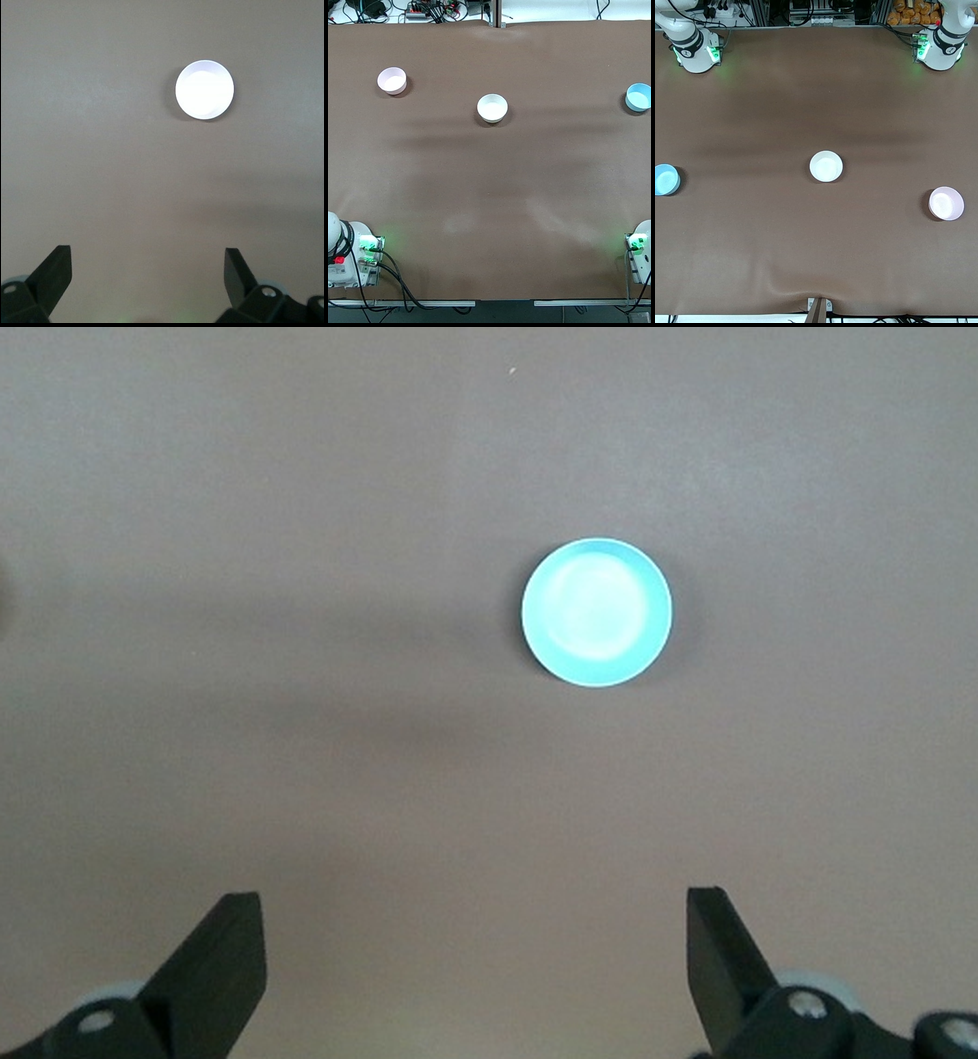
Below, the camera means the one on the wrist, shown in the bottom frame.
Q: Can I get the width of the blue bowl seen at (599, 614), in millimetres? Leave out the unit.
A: 123
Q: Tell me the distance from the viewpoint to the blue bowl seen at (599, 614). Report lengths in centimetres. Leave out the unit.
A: 61.3
